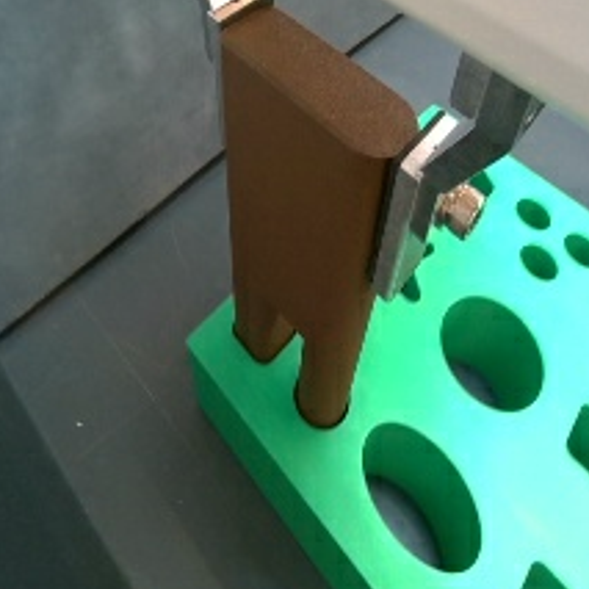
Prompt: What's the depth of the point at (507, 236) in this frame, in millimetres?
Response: Somewhere near 263 millimetres.

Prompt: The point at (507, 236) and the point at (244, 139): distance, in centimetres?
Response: Close to 19.0 centimetres.

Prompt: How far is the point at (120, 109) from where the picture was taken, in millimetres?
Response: It's about 307 millimetres away.

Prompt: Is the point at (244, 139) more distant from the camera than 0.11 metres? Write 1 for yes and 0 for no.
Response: 1

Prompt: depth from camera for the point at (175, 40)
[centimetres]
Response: The camera is 33.1 centimetres from the point at (175, 40).

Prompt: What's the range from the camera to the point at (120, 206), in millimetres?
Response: Approximately 309 millimetres.

